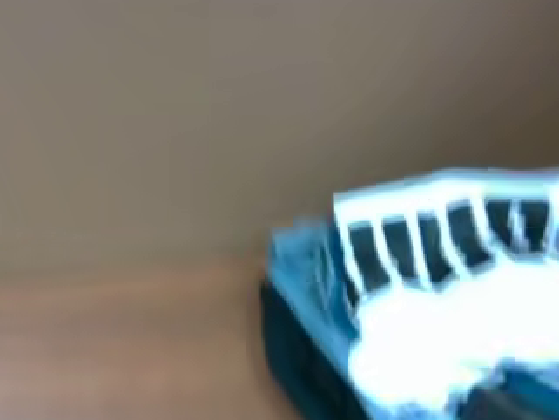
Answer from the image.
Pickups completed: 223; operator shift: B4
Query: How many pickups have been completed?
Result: 223 pickups have been completed.
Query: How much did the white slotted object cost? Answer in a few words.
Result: Can't tell from the photo.
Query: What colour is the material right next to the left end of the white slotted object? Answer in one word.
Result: Blue
Query: Which is more close to camera, the spot at pixel column 509, row 290 or the spot at pixel column 42, row 96? Tell me briefly.
Result: Looks like the spot at pixel column 509, row 290.
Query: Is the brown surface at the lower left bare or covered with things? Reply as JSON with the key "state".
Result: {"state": "bare"}
Query: Distance of the spot at pixel column 321, row 351 from the lens, in millimeters? Answer in a sentence.
Result: I'd say 519 mm.
Query: dist the spot located at column 488, row 293 to the spot at pixel column 248, row 197, in millimeters? Tell me briefly.
Result: Roughly 268 mm in a straight line.
Query: For this photo, is the spot at pixel column 248, row 197 or the spot located at column 488, row 293 closer to the camera? Reply in plain English.
Result: The spot located at column 488, row 293, by the look of it.
